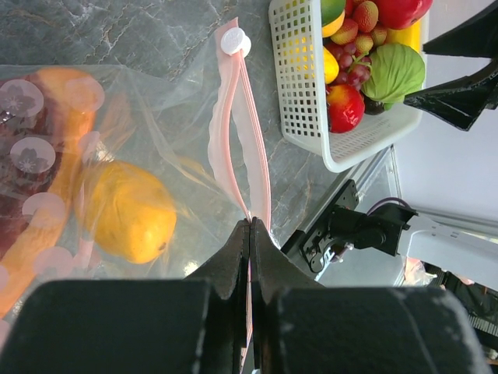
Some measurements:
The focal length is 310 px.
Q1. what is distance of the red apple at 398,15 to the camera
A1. It's about 449 millimeters away.

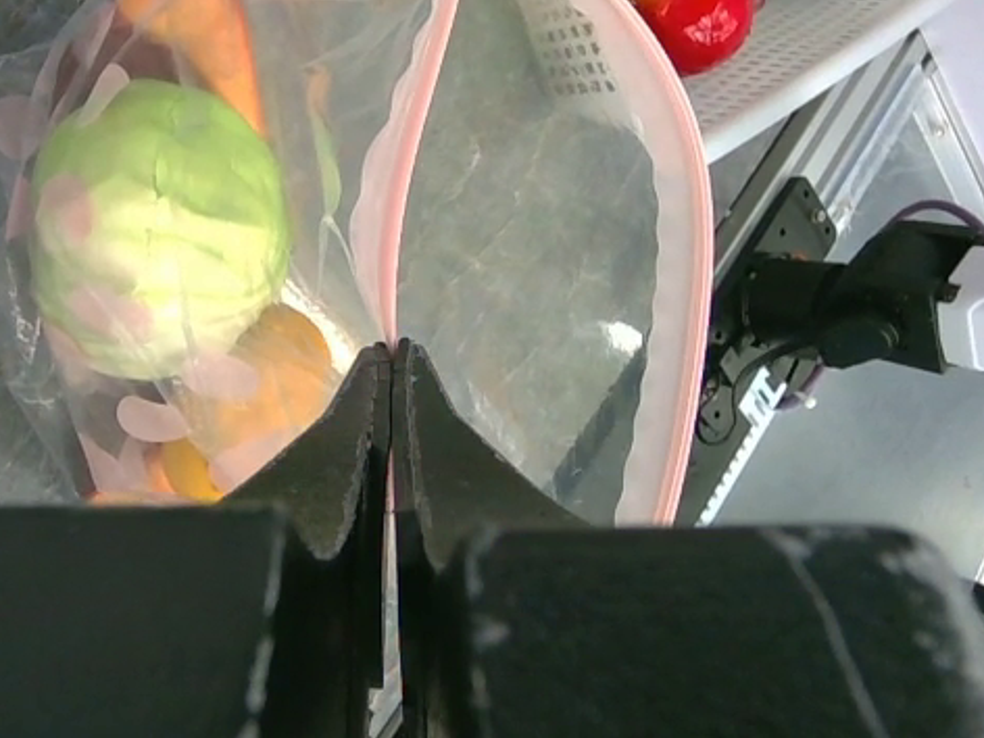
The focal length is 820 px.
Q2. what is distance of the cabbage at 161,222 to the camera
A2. It's about 245 millimeters away.

